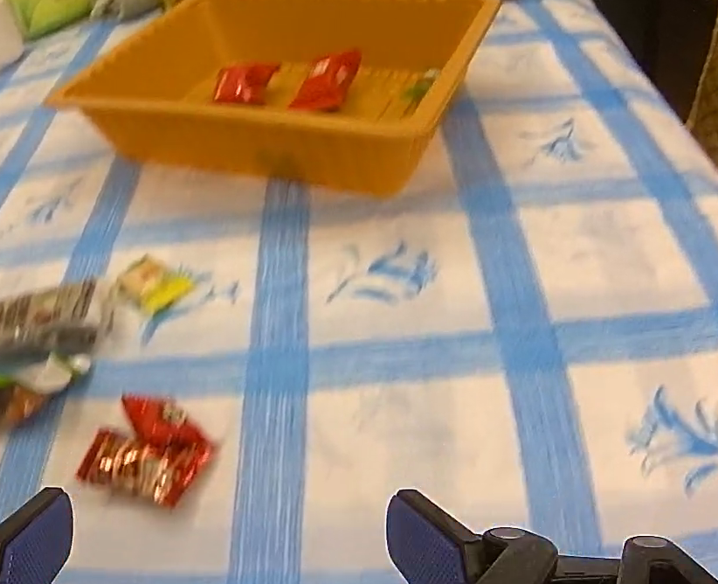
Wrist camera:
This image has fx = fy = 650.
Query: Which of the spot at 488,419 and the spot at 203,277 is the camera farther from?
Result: The spot at 203,277
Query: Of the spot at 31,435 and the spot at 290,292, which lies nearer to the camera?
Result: The spot at 31,435
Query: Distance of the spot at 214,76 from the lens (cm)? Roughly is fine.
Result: 54 cm
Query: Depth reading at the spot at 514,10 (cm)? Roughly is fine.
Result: 58 cm
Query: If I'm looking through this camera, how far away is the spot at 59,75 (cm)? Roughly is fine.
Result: 61 cm
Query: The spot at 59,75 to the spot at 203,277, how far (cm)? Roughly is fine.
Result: 41 cm
